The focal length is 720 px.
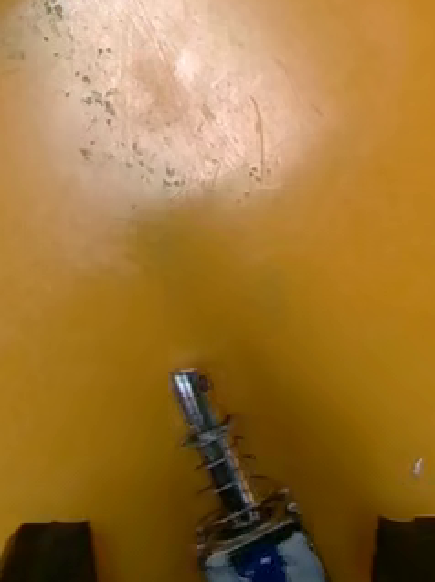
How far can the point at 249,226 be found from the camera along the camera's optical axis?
113mm

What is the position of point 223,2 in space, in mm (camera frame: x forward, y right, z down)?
(112, 1, -47)

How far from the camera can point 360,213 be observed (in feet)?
0.372

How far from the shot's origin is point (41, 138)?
0.112 meters

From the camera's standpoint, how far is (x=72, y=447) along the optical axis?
113 millimetres

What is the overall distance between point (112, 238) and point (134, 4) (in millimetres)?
38

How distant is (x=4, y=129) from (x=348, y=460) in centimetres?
7.4

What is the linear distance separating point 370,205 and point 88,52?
0.051 metres

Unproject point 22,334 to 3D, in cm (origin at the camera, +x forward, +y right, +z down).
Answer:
(11.2, -3.0, 0.6)

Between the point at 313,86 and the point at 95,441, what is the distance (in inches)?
2.55

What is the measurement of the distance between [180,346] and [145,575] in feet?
0.113

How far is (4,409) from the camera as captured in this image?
112 millimetres

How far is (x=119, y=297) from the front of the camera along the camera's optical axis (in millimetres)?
113

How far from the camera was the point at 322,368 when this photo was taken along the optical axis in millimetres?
114

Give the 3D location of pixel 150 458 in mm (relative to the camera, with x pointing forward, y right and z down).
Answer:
(113, -10, 25)

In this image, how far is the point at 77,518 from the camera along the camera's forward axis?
0.113 meters

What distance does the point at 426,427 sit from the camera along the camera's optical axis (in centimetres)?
11.4
